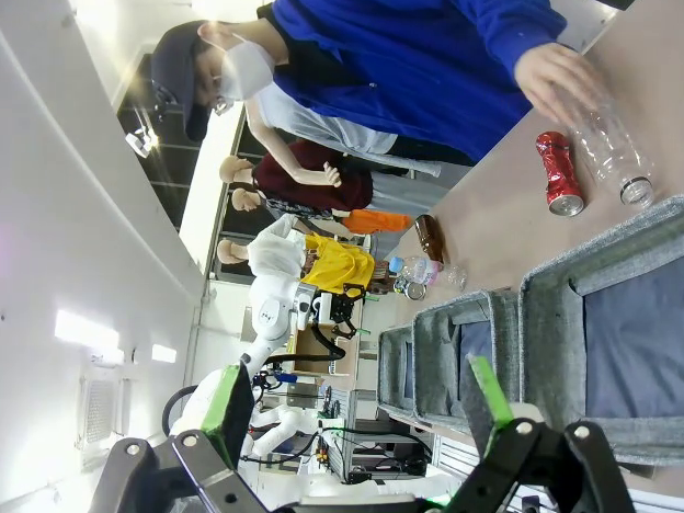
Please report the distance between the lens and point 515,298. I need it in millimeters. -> Looks like 560 millimeters.
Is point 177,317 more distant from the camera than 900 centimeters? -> nope
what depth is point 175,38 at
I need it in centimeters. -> I'd estimate 61.0 centimeters.
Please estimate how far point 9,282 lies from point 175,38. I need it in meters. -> 1.726 meters or so.
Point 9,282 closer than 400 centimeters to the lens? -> yep
